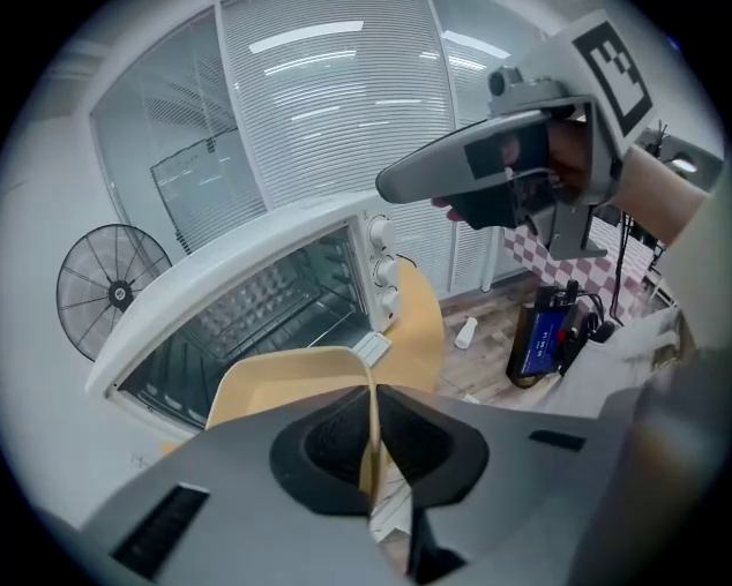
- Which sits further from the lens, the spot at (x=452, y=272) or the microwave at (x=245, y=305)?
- the spot at (x=452, y=272)
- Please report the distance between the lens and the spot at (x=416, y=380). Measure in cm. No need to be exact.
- approx. 28 cm
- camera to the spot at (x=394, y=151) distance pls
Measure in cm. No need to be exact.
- approx. 76 cm
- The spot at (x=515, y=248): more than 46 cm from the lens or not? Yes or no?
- yes
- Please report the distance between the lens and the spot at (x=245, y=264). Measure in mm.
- approx. 132 mm
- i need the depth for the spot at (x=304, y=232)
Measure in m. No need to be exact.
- approx. 0.16 m
